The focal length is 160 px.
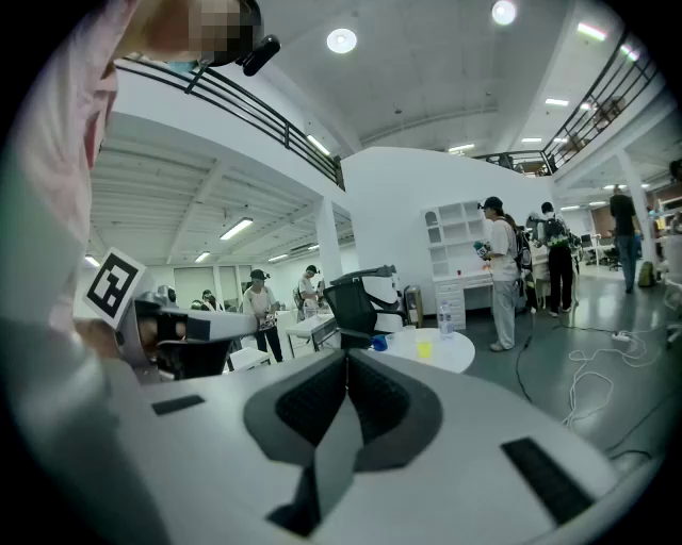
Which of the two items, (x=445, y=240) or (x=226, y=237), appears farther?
(x=226, y=237)

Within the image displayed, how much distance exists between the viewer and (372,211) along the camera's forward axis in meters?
2.950

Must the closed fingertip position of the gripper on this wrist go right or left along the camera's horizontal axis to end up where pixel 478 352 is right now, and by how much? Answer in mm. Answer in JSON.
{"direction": "right", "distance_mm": 1394}

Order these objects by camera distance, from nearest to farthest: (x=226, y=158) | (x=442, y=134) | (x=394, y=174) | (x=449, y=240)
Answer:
(x=226, y=158) → (x=449, y=240) → (x=394, y=174) → (x=442, y=134)

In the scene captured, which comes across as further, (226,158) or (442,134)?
(442,134)

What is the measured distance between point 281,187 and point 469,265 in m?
3.236

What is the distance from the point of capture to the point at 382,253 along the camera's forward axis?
114.82 inches

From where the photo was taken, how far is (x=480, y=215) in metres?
2.012

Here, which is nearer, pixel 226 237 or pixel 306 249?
pixel 226 237

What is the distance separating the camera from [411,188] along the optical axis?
258.2 centimetres

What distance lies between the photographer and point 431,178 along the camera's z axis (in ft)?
7.913

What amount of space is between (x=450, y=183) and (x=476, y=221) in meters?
0.809

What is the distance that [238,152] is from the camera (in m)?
1.161

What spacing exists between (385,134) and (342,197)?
4.398m

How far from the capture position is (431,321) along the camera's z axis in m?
2.446

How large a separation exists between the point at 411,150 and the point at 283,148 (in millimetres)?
2305

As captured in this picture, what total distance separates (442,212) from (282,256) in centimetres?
512.5

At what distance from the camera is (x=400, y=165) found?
2.637 meters

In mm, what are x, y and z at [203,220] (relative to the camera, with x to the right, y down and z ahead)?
(-2792, -971, 2400)

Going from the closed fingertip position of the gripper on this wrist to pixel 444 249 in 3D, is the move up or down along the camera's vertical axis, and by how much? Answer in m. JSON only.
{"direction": "up", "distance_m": 0.389}

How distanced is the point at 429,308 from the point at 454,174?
7.885 feet

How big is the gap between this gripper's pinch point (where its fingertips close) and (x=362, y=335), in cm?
98.3

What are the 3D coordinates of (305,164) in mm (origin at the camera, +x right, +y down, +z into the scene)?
(-637, -1609, 2115)

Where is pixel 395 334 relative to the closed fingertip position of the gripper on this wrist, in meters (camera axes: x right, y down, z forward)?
(0.285, 0.316, 0.763)

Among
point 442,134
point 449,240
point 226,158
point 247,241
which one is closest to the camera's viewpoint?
point 226,158

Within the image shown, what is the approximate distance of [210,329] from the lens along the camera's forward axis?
0.121m

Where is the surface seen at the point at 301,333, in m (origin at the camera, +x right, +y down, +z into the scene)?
(-0.544, 0.734, 1.763)
